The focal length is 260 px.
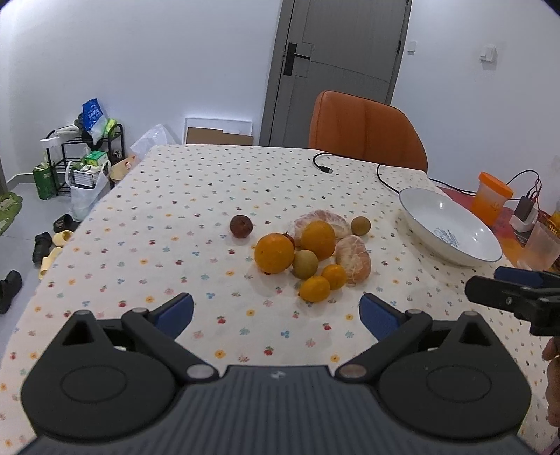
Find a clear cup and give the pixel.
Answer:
[539,245]

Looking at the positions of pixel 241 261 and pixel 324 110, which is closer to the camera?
pixel 241 261

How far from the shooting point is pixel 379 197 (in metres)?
0.448

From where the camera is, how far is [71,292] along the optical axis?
0.591 ft

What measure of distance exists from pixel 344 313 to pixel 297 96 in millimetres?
1622

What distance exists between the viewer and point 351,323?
8.43 inches

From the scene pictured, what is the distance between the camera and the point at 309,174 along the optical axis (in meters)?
0.474

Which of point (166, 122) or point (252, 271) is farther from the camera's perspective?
point (166, 122)

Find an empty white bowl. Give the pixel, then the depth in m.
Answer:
(452,229), 0.389 m

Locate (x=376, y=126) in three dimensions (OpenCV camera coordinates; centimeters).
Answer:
(31.0, -33.6, 72.9)

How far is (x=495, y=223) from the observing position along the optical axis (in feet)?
1.636

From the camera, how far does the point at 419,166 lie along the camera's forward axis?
753 millimetres

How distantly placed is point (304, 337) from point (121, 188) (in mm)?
328

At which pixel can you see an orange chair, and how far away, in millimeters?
[366, 130], 729 millimeters

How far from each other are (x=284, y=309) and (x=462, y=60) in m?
1.467

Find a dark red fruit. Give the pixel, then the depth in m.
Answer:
(240, 226), 0.280 m

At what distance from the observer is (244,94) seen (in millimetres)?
1491

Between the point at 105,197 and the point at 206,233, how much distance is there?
0.577ft

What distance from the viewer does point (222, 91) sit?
4.798 feet

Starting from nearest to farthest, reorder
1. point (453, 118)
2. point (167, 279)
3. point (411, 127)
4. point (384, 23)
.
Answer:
1. point (167, 279)
2. point (411, 127)
3. point (453, 118)
4. point (384, 23)

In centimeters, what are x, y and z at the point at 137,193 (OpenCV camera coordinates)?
(-20.1, -5.8, 33.2)
